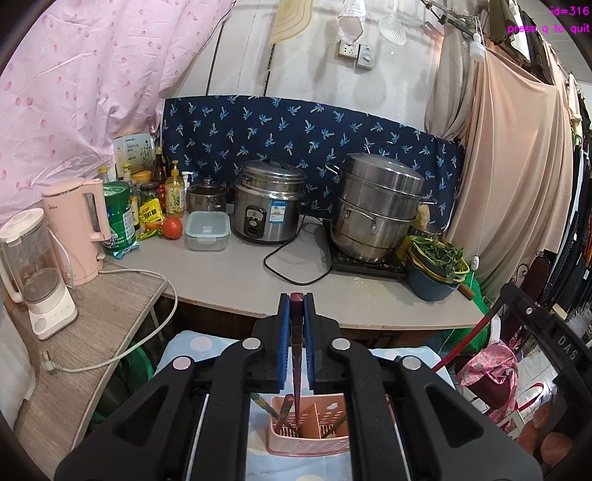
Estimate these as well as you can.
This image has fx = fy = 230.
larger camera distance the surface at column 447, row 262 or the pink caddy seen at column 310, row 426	the surface at column 447, row 262
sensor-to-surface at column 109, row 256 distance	0.525 m
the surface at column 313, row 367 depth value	0.069 m
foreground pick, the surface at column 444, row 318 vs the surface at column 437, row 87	the surface at column 444, row 318
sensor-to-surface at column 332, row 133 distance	0.862 m
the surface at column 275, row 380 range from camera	0.063 m
